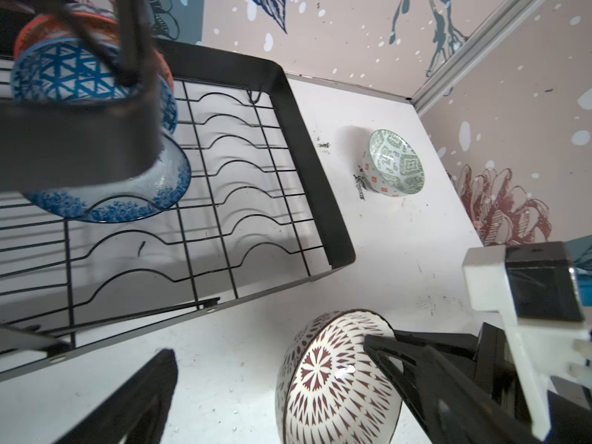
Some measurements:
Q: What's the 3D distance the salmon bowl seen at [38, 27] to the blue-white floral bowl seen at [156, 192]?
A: Around 139 mm
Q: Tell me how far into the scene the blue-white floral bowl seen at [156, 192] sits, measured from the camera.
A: Around 254 mm
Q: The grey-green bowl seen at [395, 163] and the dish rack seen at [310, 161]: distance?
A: Around 223 mm
